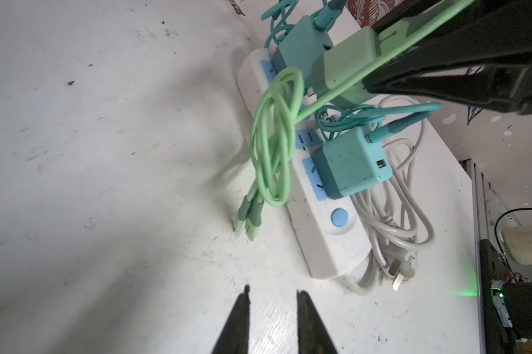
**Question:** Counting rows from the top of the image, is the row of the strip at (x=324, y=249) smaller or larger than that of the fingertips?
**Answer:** The row number is smaller for the strip at (x=324, y=249).

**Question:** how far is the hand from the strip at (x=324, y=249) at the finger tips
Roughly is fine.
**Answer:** Distance is 9 centimetres.

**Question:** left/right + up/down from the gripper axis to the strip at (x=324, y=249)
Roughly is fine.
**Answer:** It's 4 centimetres right and 4 centimetres down in the gripper's frame.

